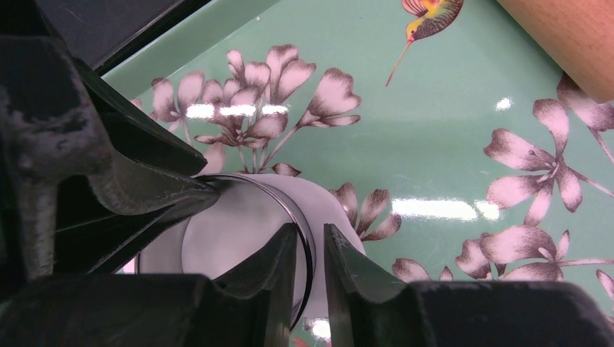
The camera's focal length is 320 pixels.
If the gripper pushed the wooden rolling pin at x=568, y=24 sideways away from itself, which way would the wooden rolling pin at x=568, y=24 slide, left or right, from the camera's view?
right
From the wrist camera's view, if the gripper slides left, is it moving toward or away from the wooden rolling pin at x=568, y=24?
away from
